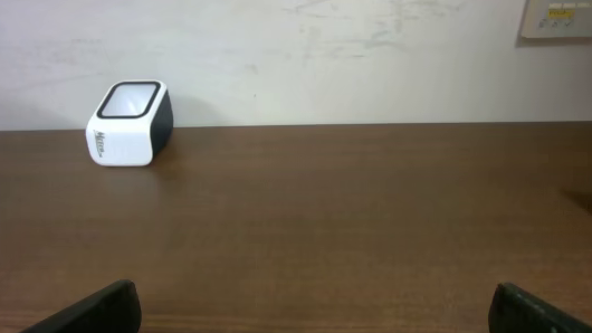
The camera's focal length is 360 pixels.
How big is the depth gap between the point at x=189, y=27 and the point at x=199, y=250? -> About 20.2 cm.
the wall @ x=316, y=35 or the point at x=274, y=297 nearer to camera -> The point at x=274, y=297.
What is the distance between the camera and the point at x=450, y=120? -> About 62.3 cm.
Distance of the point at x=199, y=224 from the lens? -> About 40.5 cm.
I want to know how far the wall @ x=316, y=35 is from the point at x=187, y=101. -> About 24.4 cm.
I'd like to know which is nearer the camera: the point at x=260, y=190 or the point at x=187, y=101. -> The point at x=260, y=190.
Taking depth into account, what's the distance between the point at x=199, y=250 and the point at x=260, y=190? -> About 12.0 cm.
